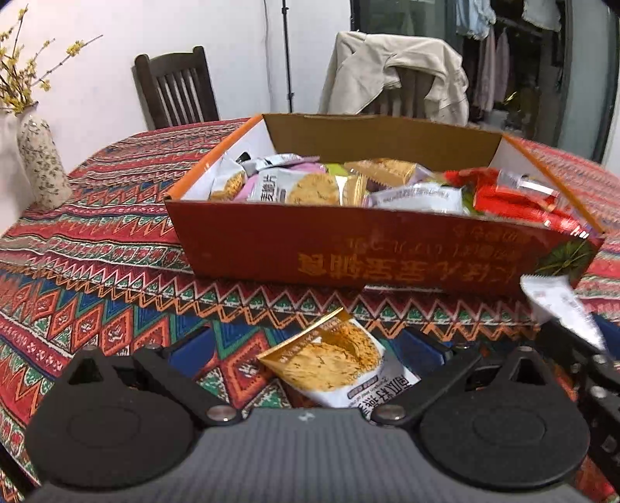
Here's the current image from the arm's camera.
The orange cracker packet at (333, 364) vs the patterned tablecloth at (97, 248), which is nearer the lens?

the orange cracker packet

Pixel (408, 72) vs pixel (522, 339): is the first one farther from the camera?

yes

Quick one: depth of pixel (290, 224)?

roughly 16.8 centimetres

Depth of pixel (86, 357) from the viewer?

roughly 7.0 centimetres

